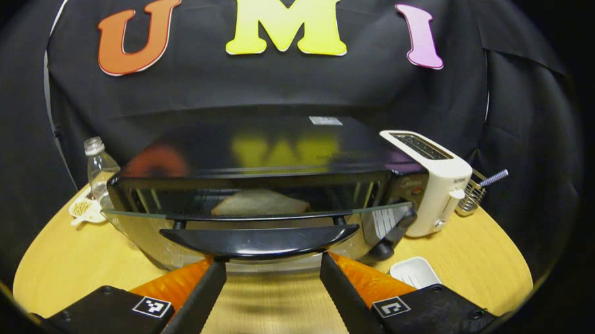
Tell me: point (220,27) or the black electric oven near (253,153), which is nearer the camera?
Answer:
The black electric oven near (253,153)
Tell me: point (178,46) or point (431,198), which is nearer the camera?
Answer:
Point (431,198)
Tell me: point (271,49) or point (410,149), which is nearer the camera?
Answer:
Point (410,149)
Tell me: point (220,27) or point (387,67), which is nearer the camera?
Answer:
Point (220,27)
